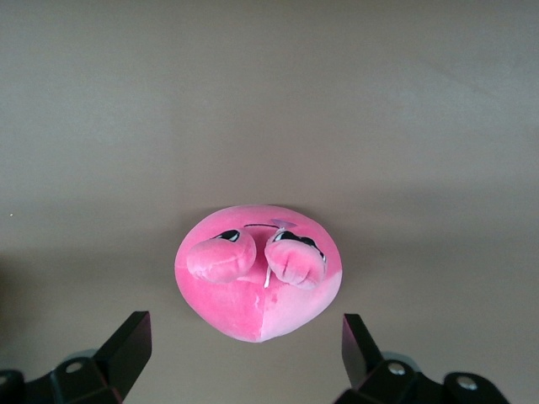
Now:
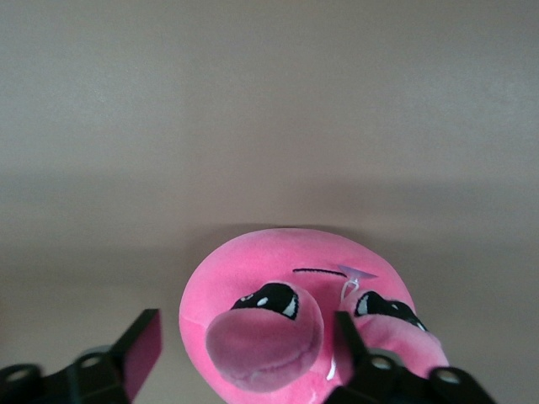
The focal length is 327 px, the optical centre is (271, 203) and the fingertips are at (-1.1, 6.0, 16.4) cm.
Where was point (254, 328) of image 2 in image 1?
[210, 245]
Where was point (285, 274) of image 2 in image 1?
[240, 229]
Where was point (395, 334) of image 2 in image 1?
[291, 247]
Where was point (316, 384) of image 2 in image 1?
[258, 291]
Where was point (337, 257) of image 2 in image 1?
[274, 216]
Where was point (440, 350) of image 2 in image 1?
[318, 258]
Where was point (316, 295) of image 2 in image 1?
[255, 237]
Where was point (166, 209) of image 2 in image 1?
[162, 200]
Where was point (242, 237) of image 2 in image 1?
[216, 212]
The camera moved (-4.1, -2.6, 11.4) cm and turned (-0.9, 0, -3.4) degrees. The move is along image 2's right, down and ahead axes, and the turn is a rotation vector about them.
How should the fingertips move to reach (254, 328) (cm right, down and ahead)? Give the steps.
Same point in image 1: (210, 245)
Lens distortion: small
With the camera's turn undone = (210, 245) rotated by (0.9, 0, 3.4) degrees = (208, 236)
Parallax in y = 236 − 328 = -92 px
Pixels from centre = 236 − 203 = 33 px
Depth = (focal length × move down − pixels from centre × move ahead) / parallax = (327 × (-2.6) − 33 × 11.4) / (-92) = (-850.2 − 376.2) / (-92) = -1226.4 / (-92) = 13.3 cm
Right of the camera = (x − centre x) × depth / focal length = (254 − 271) × 13.3 / 327 = -0.7 cm
Down from the camera = (y − centre y) × depth / focal length = (328 − 203) × 13.3 / 327 = 5.1 cm
From the fingertips = (right, down, depth) − fingertips = (-0.7, 5.1, 13.3) − (-1.1, 6.0, 16.4) = (0.4, -0.9, -3.1) cm
If I closed now, would that point be between the fingertips? maybe
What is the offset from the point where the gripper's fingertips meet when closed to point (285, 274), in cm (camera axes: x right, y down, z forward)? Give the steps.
Same point in image 1: (240, 229)
Lens distortion: small
With the camera's turn undone = (240, 229) rotated by (0.9, 0, 3.4) degrees = (239, 222)
Parallax in y = 222 − 274 = -52 px
Pixels from centre = 222 − 203 = 19 px
Depth = (focal length × move down − pixels from centre × move ahead) / parallax = (327 × (-2.6) − 19 × 11.4) / (-52) = (-850.2 − 216.6) / (-52) = -1066.8 / (-52) = 20.5 cm
Right of the camera = (x − centre x) × depth / focal length = (285 − 271) × 20.5 / 327 = 0.9 cm
Down from the camera = (y − centre y) × depth / focal length = (274 − 203) × 20.5 / 327 = 4.5 cm
From the fingertips = (right, down, depth) − fingertips = (0.9, 4.5, 20.5) − (-1.1, 6.0, 16.4) = (2.0, -1.5, 4.1) cm
If I closed now, would that point be between the fingertips? no
